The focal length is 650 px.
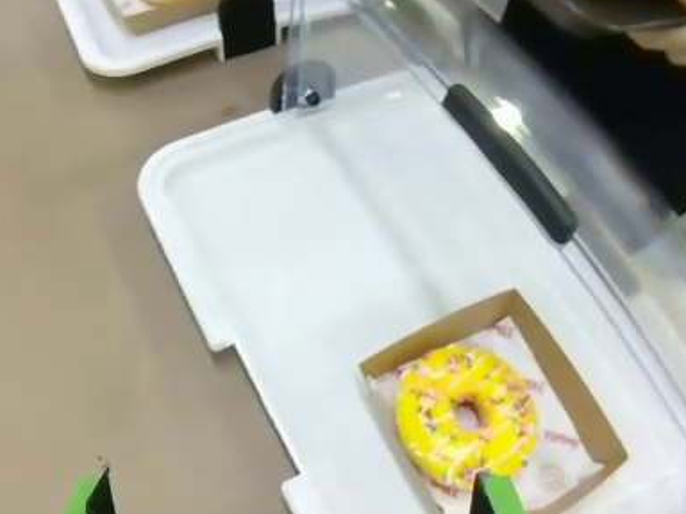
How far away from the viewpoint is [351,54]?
1.598ft

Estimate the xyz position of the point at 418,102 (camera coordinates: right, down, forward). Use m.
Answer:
(0.070, -0.140, 0.574)

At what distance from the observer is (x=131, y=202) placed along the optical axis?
0.496 metres

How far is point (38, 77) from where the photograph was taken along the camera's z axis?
568mm

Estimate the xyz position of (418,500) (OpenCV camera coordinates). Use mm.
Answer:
(50, 152, 386)

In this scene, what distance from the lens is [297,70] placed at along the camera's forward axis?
48.0 cm

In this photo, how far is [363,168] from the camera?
1.719ft

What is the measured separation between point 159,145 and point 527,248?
1.031ft

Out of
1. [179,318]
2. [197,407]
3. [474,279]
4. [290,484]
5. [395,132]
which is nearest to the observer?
[290,484]

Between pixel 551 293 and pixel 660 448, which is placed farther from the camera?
pixel 551 293

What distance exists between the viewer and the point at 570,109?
0.349 metres

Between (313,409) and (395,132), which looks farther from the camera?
(395,132)

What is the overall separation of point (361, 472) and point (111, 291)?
0.221 meters

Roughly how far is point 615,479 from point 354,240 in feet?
0.843

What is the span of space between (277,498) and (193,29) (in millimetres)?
451

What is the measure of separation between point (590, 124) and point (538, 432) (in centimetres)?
20.4

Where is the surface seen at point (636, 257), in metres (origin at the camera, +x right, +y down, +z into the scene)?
(0.136, -0.002, 0.278)

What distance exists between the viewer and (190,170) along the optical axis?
1.632 ft

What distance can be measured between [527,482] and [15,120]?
1.723ft

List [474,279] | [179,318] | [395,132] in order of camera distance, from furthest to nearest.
[395,132]
[474,279]
[179,318]

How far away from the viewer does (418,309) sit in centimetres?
46.0

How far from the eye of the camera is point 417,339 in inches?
16.59

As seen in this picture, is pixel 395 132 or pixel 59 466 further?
pixel 395 132
